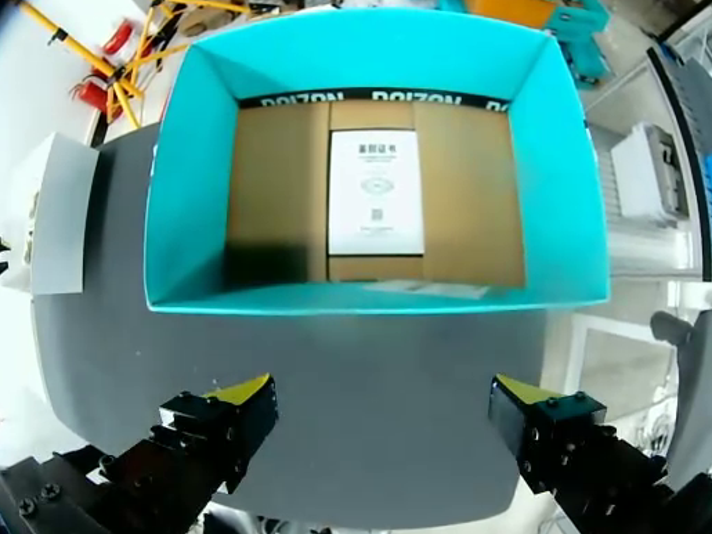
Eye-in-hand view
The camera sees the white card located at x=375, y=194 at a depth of 35.0 centimetres.
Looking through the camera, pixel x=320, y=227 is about 35.3 centimetres away.
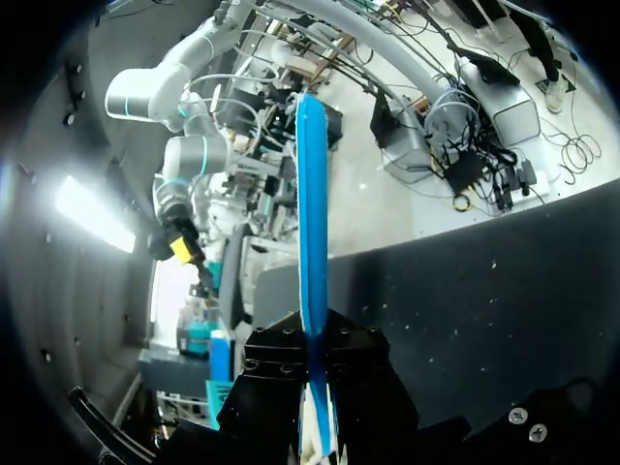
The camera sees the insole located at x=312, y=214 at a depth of 7.5 centimetres.
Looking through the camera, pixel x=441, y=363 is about 13.2 centimetres away.
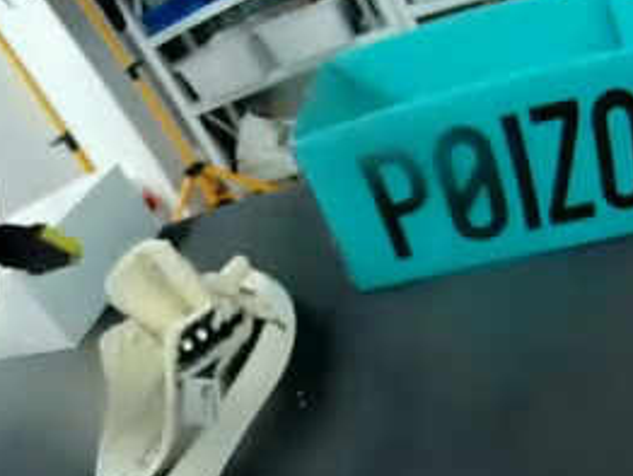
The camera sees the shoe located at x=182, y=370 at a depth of 34.4 centimetres.
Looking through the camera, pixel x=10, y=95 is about 193.1 centimetres away.
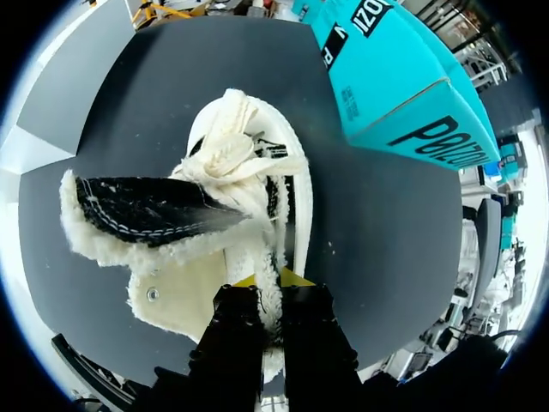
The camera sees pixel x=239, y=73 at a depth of 19.0 centimetres.
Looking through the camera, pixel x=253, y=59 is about 19.5 centimetres away.
